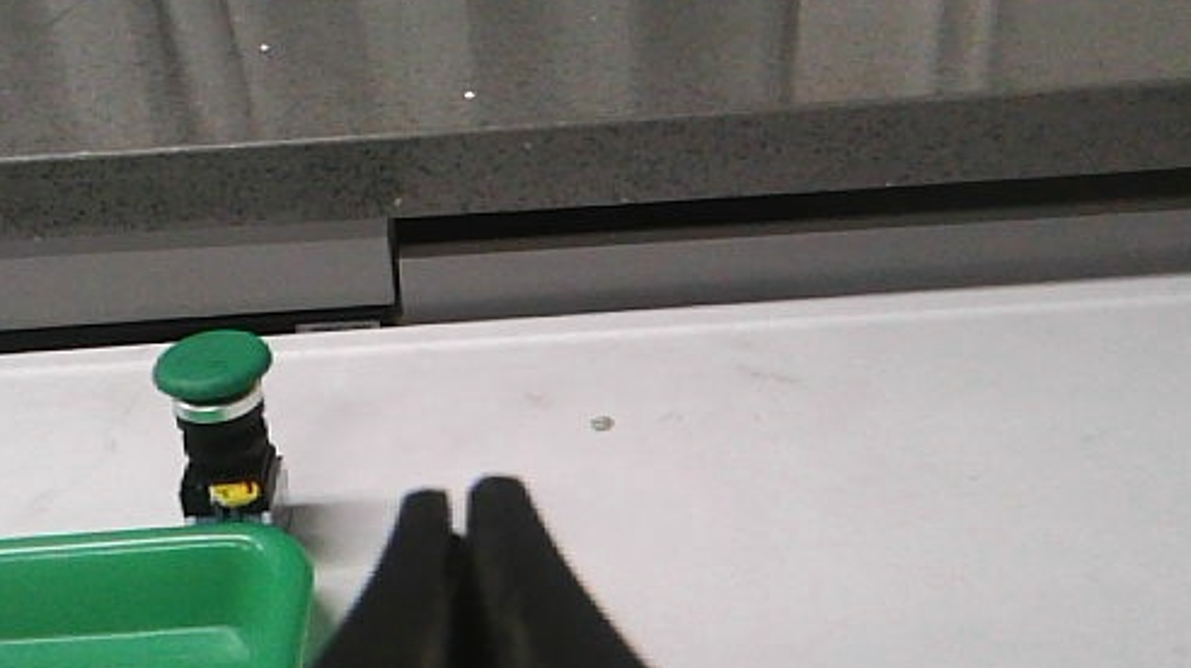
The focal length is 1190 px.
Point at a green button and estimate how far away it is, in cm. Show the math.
Location: (214, 366)
Opposite edges: (156, 366), (269, 366)
Size in pixels = 269 - 156 = 113 px
Actual size ≈ 3.7 cm
Distance from the camera = focal length * actual size / size in pixels = 1190 * 3.7 / 113 = 39.0 cm
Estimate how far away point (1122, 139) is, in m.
0.519
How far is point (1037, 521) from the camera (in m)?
0.411
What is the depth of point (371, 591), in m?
0.091
